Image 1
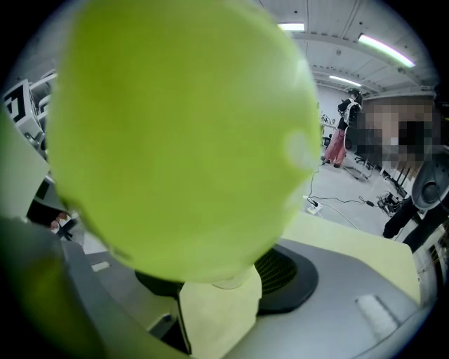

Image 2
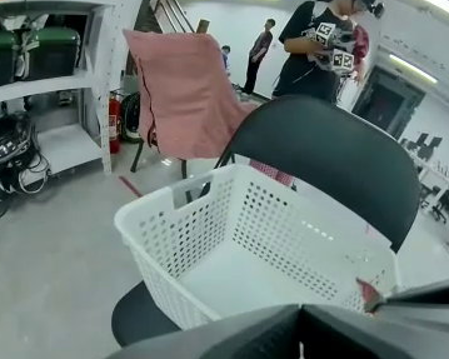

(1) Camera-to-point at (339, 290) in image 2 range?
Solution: ~29.7 centimeters
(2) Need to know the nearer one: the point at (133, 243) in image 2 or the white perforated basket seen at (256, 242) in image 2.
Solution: the point at (133, 243) in image 2
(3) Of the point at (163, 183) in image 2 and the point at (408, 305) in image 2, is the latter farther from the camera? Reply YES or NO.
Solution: NO
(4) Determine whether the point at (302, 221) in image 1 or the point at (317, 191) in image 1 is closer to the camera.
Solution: the point at (302, 221) in image 1
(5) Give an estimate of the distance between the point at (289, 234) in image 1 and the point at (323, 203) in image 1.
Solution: ~102.1 centimeters
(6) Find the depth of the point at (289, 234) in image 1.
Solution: ~25.6 centimeters
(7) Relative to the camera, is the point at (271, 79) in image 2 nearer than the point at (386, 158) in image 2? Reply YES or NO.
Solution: NO
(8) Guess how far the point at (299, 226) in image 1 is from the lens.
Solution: ~26.9 centimeters
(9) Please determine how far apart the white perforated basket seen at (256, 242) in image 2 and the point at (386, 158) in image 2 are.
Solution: ~34.1 centimeters
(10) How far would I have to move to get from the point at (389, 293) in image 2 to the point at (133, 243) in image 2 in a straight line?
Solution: ~32.4 centimeters
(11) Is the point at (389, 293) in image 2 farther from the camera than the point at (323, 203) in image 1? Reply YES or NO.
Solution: NO
